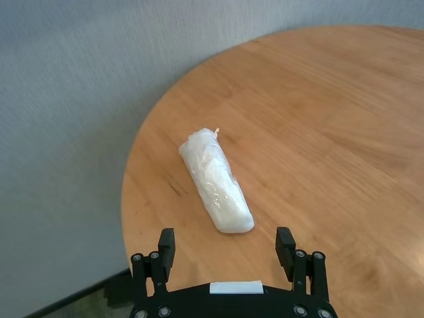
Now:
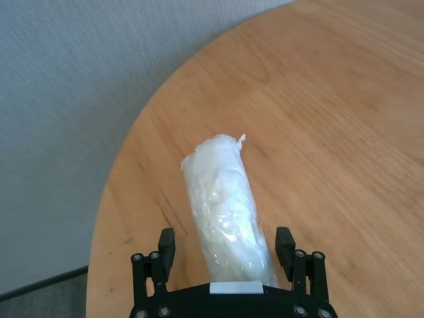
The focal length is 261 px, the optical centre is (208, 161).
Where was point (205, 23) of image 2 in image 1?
[181, 61]
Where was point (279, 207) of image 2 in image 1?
[245, 170]
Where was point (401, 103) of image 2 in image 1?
[314, 103]
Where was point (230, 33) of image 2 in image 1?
[200, 67]
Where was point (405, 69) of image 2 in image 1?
[315, 83]
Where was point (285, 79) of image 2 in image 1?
[241, 94]
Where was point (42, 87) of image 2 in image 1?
[58, 114]
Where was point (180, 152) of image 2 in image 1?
[176, 146]
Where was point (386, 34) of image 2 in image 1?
[303, 62]
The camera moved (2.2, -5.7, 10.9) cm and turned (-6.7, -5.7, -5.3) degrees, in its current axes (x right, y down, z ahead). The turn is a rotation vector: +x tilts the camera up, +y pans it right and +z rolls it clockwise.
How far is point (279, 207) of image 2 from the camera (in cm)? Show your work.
In image 1: (245, 170)
Lens distortion: small
Without the rotation = (245, 170) rotated by (6.7, 5.7, 5.3) degrees = (272, 144)
Disparity in y = 144 - 207 = -63 px
Pixels from centre = 144 - 161 = -17 px
Depth = (focal length * move down - pixels from centre * move ahead) / disparity = (261 * (-5.7) - (-17) * 10.9) / (-63) = (-1487.7 - (-185.3)) / (-63) = -1302.4 / (-63) = 20.7 cm
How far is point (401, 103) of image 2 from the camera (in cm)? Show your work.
In image 1: (314, 103)
Lens distortion: small
Without the rotation = (314, 103) rotated by (6.7, 5.7, 5.3) degrees = (357, 79)
Disparity in x = 357 - 401 = -44 px
Pixels from centre = 357 - 208 = 149 px
Depth = (focal length * move right - pixels from centre * move ahead) / disparity = (261 * 2.2 - 149 * 10.9) / (-44) = (574.2 - 1624.1) / (-44) = -1049.9 / (-44) = 23.9 cm
